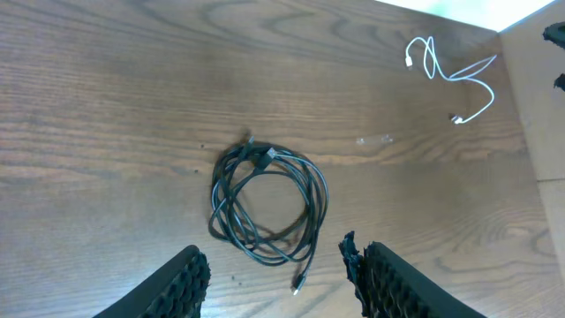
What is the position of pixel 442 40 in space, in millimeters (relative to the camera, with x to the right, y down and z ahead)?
(371, -280, 668)

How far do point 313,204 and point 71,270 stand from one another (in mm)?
313

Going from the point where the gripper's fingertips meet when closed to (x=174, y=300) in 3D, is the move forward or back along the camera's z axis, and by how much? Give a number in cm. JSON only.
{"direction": "back", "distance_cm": 2.5}

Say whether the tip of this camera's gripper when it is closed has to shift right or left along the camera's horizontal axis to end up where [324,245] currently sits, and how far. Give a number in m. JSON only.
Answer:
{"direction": "right", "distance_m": 0.062}

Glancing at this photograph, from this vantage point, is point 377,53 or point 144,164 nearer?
point 144,164

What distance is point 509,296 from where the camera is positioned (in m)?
0.588

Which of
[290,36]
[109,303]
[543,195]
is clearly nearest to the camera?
[109,303]

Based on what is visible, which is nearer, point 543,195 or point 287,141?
point 287,141

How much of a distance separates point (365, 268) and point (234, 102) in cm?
37.0

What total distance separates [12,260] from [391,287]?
1.263ft

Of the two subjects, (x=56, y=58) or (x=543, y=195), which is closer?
(x=56, y=58)

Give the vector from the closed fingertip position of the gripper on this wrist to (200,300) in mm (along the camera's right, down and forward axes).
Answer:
(-26, 12, -3)

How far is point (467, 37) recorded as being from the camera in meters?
0.713

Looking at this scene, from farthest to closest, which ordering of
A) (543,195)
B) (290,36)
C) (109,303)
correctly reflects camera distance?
1. (543,195)
2. (290,36)
3. (109,303)

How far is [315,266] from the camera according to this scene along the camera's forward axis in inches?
16.86

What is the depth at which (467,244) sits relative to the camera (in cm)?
56.8

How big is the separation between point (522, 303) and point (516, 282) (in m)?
0.043

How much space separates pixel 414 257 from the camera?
0.507 metres

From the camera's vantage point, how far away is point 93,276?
1.039 feet

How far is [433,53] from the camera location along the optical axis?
2.109 feet

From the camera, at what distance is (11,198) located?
11.87 inches

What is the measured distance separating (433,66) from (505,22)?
0.299 metres

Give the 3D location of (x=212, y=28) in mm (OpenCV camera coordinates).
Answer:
(-110, -199, 434)

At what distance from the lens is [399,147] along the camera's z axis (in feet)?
1.786

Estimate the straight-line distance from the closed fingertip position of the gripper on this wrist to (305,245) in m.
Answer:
0.344

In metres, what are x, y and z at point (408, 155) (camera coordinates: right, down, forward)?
(0.237, -0.009, 0.549)

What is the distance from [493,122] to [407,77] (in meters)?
0.280
